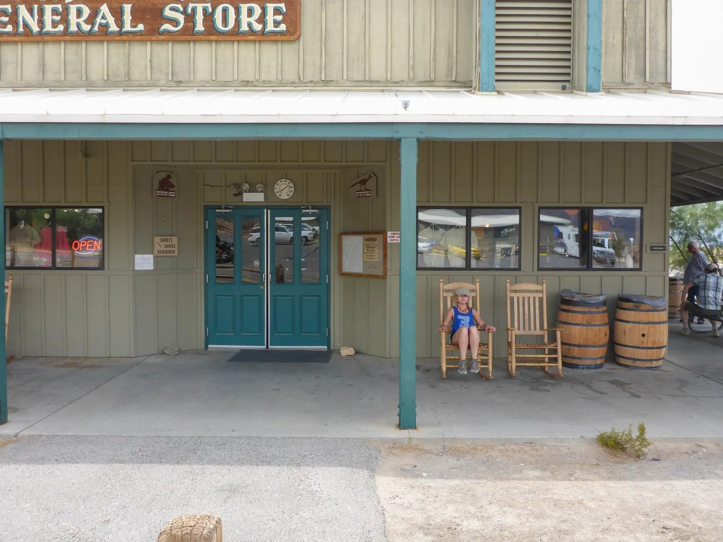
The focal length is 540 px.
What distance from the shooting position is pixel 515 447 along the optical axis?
175 inches

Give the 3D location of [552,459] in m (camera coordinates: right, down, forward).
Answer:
(1.49, 1.47, 4.21)

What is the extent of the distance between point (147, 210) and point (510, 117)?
5041 millimetres

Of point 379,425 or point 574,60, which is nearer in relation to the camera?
point 379,425

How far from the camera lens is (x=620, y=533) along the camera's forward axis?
316cm

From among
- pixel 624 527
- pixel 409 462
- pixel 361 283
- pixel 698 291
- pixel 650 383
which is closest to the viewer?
pixel 624 527

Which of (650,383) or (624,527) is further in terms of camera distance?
(650,383)

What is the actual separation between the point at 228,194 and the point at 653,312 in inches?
231

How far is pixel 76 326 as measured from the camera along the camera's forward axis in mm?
7285

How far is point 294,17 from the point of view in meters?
6.91

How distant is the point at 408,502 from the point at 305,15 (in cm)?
596

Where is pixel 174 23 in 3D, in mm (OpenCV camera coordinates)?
(-2392, -3178, 6941)

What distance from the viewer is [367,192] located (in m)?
7.32

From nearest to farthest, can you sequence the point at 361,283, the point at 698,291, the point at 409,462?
the point at 409,462, the point at 361,283, the point at 698,291

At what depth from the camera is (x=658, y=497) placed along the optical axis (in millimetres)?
3613

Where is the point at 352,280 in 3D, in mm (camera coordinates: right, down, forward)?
(-122, 137, 7648)

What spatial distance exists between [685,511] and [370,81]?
5.61 m

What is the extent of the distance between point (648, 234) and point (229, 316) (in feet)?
19.4

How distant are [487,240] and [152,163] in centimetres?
459

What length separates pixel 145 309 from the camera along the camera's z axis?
7363mm

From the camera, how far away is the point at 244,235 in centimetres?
782

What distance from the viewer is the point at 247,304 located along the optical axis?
25.7 ft

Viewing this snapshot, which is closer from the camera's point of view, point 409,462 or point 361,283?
point 409,462
